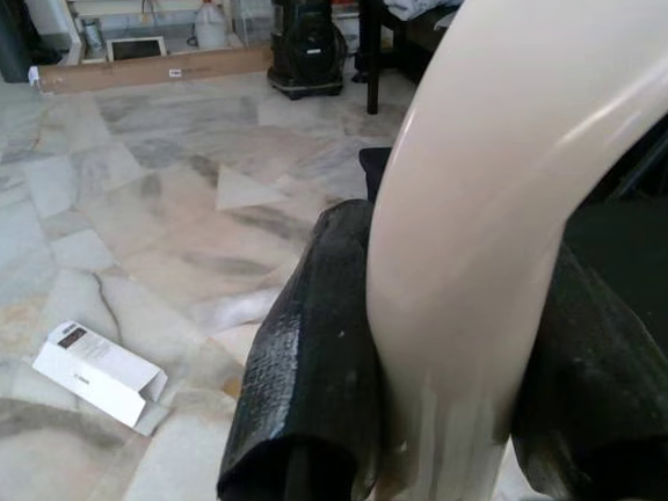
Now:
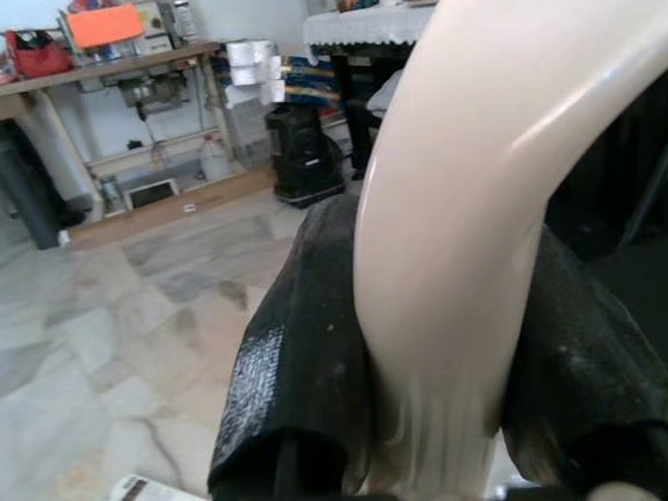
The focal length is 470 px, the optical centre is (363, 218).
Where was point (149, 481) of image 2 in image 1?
[88, 331]
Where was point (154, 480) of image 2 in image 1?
[94, 331]
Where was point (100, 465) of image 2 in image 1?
[41, 307]
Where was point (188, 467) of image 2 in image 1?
[129, 326]
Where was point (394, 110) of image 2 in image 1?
moved
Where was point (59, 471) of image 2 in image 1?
[0, 304]
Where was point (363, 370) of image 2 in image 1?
on the gripper
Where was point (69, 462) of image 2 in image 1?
[10, 298]
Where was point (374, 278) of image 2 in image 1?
moved
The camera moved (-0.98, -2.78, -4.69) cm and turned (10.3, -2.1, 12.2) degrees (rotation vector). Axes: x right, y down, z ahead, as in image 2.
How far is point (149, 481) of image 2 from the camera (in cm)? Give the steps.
Same point in image 1: (88, 331)
Lens distortion: small
Corrected for the turn = (88, 331) rotated by (-10.3, 2.1, -12.2) degrees = (132, 480)
Shift in x = 132 - 149 = -17 px
Pixels from centre = 132 - 363 = -231 px
Depth = (focal length * move right - pixels from centre * move ahead) / shift = (470 * (-0.98) - (-231) * (-4.69)) / (-17) = (-460.6 - 1083.39) / (-17) = -1543.99 / (-17) = 90.8 cm
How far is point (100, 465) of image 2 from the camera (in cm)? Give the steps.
Same point in image 1: (41, 307)
Lens distortion: small
Corrected for the turn = (41, 307) rotated by (-10.3, 2.1, -12.2) degrees = (82, 463)
Shift in x = 82 - 100 = -18 px
Pixels from centre = 82 - 363 = -281 px
Depth = (focal length * move right - pixels from centre * move ahead) / shift = (470 * (-0.98) - (-281) * (-4.69)) / (-18) = (-460.6 - 1317.89) / (-18) = -1778.49 / (-18) = 98.8 cm
